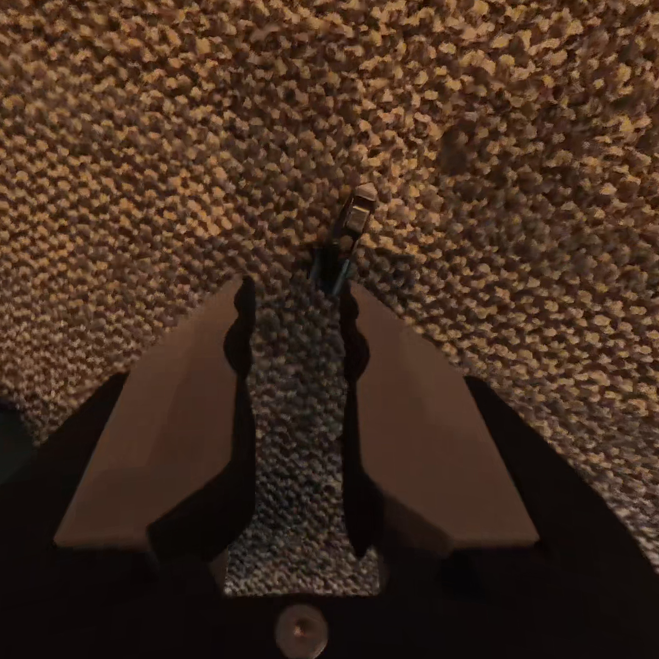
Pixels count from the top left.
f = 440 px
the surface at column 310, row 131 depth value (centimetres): 13
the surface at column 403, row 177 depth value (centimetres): 14
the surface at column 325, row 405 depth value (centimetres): 17
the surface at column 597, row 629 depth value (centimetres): 6
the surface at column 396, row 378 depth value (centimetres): 10
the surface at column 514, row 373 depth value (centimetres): 16
